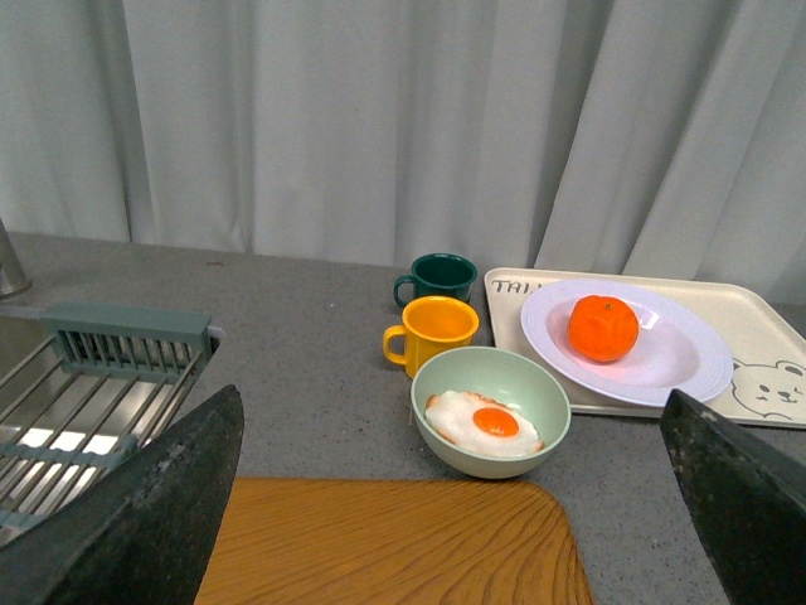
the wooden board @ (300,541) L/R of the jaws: left
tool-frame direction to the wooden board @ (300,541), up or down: down
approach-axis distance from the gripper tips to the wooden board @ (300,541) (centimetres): 14.8
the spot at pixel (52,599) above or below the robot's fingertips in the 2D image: below
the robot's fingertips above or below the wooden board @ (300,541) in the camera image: above
